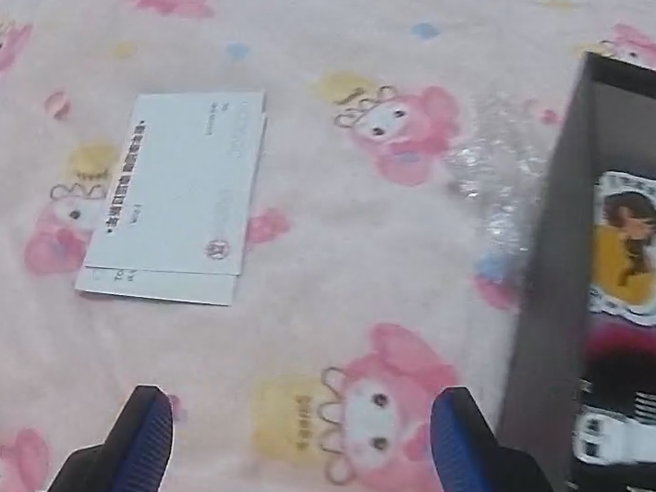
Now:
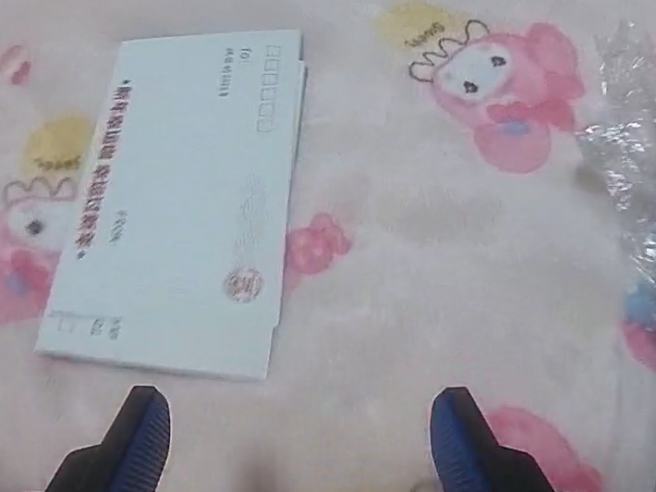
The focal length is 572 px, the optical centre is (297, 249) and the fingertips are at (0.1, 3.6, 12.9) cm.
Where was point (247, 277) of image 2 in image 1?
[220, 245]
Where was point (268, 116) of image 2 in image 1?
[238, 148]
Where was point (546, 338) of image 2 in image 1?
[418, 284]
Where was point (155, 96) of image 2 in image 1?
[162, 133]
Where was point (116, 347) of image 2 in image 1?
[132, 287]
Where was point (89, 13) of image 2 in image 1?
[114, 72]
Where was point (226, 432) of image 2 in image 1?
[202, 340]
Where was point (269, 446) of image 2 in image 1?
[230, 348]
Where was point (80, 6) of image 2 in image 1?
[108, 66]
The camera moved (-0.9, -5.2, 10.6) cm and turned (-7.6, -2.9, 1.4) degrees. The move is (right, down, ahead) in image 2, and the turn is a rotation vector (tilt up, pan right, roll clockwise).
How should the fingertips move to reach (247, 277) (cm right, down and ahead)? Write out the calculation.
In image 1: (220, 245)
Lens distortion: small
With the camera's turn undone = (220, 245) rotated by (7.6, 2.9, -1.4) degrees = (248, 170)
Parallax in y = 170 − 277 = -107 px
Pixels from centre = 170 − 249 = -79 px
Depth = (focal length × move down − pixels from centre × move ahead) ÷ parallax = (572 × (-5.2) − (-79) × 10.6) ÷ (-107) = (-2974.4 − (-837.4)) ÷ (-107) = -2137 ÷ (-107) = 20.0 cm
Right of the camera = (x − centre x) × depth ÷ focal length = (247 − 297) × 20.0 ÷ 572 = -1.7 cm
Down from the camera = (y − centre y) × depth ÷ focal length = (277 − 249) × 20.0 ÷ 572 = 1.0 cm
From the fingertips = (right, down, depth) − fingertips = (-1.7, 1.0, 20.0) − (0.1, 3.6, 12.9) = (-1.8, -2.6, 7.1) cm
Between the fingers? no
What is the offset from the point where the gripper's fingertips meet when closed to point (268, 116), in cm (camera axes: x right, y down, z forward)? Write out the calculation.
In image 1: (238, 148)
Lens distortion: small
With the camera's turn undone = (238, 148) rotated by (7.6, 2.9, -1.4) degrees = (262, 69)
Parallax in y = 69 − 116 = -47 px
Pixels from centre = 69 − 249 = -180 px
Depth = (focal length × move down − pixels from centre × move ahead) ÷ parallax = (572 × (-5.2) − (-180) × 10.6) ÷ (-47) = (-2974.4 − (-1908)) ÷ (-47) = -1066.4 ÷ (-47) = 22.7 cm
Right of the camera ≈ -1.2 cm
Down from the camera ≈ -5.4 cm
From the fingertips = (right, down, depth) − fingertips = (-1.2, -5.4, 22.7) − (0.1, 3.6, 12.9) = (-1.3, -9.0, 9.8) cm
Between the fingers? no
